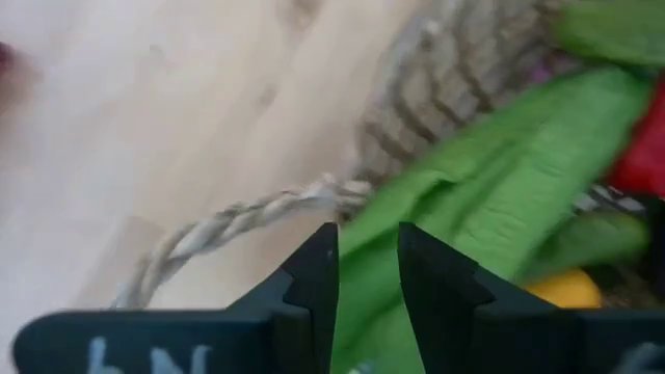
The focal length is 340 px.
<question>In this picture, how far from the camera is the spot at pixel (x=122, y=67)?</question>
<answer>around 22.5 centimetres</answer>
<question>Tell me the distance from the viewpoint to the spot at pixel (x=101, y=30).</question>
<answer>around 22.4 centimetres</answer>
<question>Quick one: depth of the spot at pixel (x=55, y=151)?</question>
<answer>around 20.9 centimetres</answer>
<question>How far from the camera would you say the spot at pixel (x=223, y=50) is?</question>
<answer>around 24.7 centimetres</answer>
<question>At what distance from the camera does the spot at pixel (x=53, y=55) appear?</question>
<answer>around 21.4 centimetres</answer>
